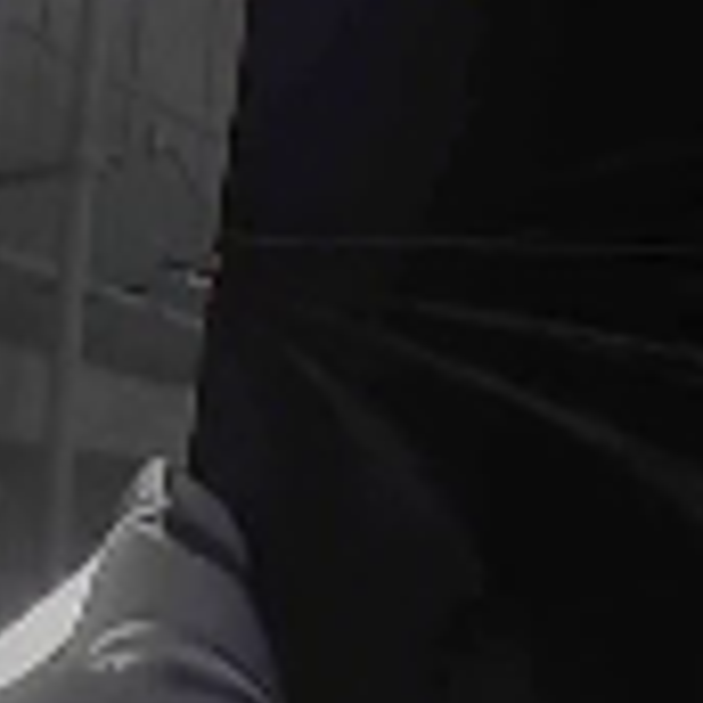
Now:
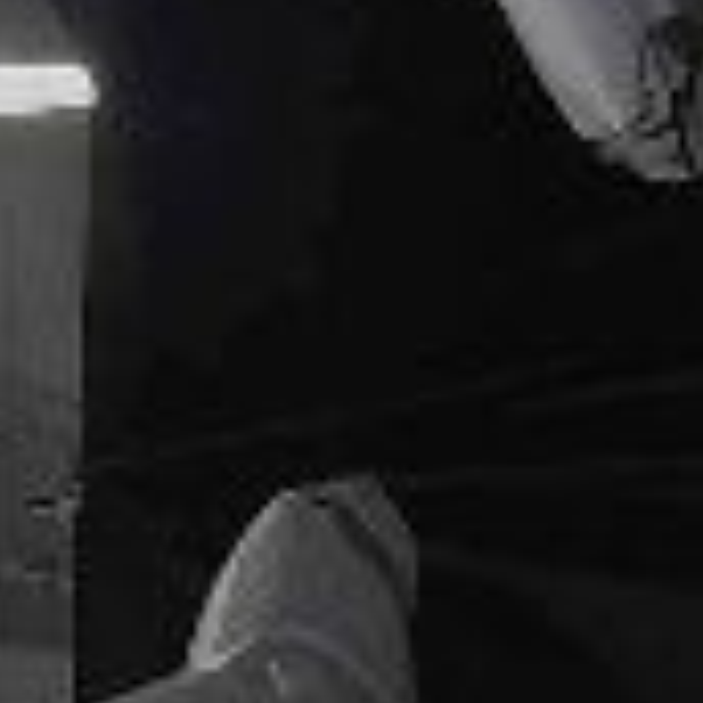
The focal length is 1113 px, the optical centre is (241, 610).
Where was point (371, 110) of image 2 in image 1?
out of view
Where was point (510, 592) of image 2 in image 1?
[687, 500]
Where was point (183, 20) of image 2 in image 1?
out of view
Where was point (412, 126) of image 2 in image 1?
out of view
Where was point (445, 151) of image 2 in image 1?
out of view
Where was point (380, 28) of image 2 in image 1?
out of view
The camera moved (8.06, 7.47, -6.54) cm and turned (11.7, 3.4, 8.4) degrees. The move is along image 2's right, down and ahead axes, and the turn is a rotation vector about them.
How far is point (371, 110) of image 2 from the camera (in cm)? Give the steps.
In image 1: out of view, so can't triangulate
Depth by eye: about 139.1 cm
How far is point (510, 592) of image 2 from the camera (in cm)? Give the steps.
In image 1: (687, 500)
Lens distortion: too large to triangulate
Depth by eye: about 100.1 cm
